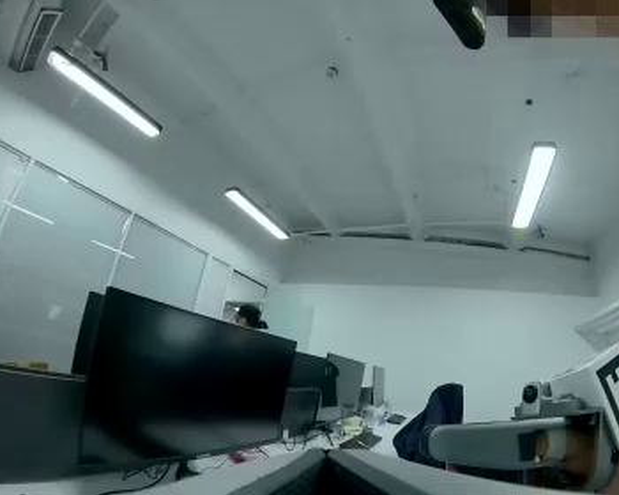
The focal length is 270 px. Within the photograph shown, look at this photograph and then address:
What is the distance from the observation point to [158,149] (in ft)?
10.634

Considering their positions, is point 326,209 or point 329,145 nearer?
point 329,145

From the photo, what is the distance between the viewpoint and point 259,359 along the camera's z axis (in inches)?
28.48

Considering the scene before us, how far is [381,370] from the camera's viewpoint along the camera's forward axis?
2.269 metres

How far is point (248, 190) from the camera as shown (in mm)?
4585

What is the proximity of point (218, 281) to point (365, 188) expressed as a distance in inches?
102.98

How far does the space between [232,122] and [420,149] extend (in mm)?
2233

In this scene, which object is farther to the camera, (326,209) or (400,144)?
(326,209)

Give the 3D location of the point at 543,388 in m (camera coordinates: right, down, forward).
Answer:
(0.214, 0.113, 0.166)

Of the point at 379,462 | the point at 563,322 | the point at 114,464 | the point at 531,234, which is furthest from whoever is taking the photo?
the point at 531,234

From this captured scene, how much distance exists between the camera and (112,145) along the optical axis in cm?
272.7

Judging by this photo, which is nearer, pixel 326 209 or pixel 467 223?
pixel 467 223

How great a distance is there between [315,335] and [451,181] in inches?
125.92

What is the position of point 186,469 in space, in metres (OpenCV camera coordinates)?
(-0.360, 0.589, 0.532)

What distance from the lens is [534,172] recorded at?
1905 mm

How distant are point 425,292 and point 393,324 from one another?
750mm

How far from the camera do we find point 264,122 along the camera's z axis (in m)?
3.223

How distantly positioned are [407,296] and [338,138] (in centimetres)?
260.7

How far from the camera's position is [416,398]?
3206 mm

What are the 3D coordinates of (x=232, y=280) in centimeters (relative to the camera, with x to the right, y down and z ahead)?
(-128.6, 51.3, 436.0)

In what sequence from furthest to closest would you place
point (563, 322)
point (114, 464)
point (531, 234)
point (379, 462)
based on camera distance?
point (531, 234)
point (563, 322)
point (114, 464)
point (379, 462)

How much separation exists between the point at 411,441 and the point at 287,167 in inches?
144.65

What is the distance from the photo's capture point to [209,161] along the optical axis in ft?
12.968
